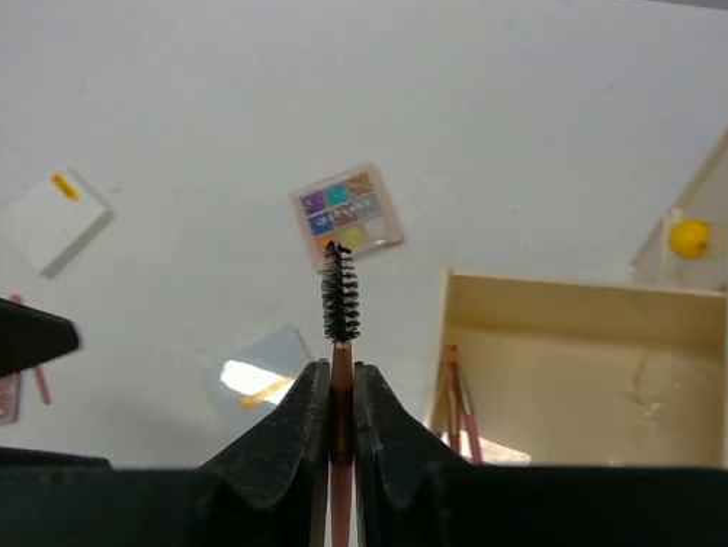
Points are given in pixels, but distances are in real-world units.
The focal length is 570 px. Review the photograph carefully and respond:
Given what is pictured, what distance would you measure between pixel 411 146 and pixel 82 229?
0.280 meters

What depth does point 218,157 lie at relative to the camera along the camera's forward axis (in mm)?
486

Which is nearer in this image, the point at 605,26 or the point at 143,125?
the point at 605,26

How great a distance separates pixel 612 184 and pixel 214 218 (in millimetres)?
306

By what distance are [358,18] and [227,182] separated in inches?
7.59

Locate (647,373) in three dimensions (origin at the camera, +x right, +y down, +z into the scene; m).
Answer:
(0.143, 0.050, 0.291)

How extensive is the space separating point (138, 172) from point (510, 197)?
0.313 m

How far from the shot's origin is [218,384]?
1.343 ft

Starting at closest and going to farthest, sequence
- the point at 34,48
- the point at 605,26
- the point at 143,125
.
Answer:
the point at 605,26, the point at 143,125, the point at 34,48

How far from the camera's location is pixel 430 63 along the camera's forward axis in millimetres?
490

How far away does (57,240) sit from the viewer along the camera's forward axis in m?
0.468

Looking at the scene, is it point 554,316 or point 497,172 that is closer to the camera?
point 554,316

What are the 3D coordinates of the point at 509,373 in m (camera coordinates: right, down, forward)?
(0.077, 0.053, 0.306)

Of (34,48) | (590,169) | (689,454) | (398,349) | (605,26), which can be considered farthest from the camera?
(34,48)

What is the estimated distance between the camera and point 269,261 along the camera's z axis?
1.452 ft

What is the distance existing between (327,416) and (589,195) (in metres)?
0.363

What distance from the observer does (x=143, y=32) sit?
0.556m

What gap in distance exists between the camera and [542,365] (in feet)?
0.998

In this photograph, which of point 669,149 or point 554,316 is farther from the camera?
point 669,149

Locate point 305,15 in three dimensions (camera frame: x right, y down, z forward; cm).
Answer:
(-5.4, -23.7, 53.1)

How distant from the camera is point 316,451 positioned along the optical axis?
9.1 centimetres

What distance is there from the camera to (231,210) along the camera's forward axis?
0.465 m

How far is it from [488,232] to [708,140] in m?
0.173
